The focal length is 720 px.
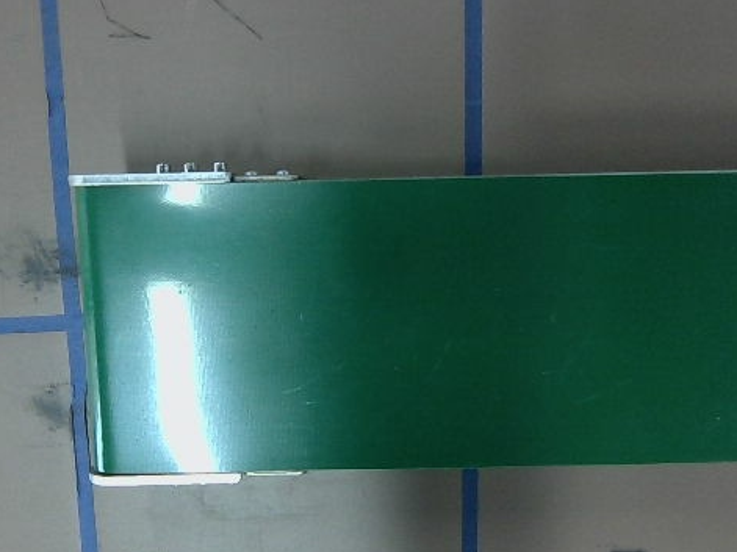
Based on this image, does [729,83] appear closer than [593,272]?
No

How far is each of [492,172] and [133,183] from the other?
20.6 centimetres

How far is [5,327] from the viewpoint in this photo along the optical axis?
0.43 m

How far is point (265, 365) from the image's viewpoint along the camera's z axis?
371 mm

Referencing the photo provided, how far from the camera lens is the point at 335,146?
1.409ft

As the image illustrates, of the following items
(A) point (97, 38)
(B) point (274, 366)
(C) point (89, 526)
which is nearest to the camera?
(B) point (274, 366)

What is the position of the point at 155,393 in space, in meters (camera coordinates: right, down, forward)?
(-0.111, 0.061, 0.369)

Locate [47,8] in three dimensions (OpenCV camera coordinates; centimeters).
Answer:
(-18.5, -15.4, 41.3)

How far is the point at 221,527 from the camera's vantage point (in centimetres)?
44.8

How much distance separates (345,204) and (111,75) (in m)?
0.17

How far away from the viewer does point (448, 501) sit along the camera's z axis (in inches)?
17.88

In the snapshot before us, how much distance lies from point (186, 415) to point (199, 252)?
85 mm

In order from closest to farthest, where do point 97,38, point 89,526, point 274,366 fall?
point 274,366 → point 97,38 → point 89,526

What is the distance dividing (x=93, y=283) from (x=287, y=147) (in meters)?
0.14

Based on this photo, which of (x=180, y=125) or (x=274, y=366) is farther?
(x=180, y=125)

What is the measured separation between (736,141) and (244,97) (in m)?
0.29

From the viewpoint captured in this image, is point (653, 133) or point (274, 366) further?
point (653, 133)

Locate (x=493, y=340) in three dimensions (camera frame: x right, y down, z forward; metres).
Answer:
(0.064, 0.033, 0.377)

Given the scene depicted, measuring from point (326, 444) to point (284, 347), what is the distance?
56 mm

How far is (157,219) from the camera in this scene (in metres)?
0.36

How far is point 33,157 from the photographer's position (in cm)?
42.1

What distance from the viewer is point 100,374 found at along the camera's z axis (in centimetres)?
36.5

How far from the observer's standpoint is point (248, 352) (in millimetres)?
370
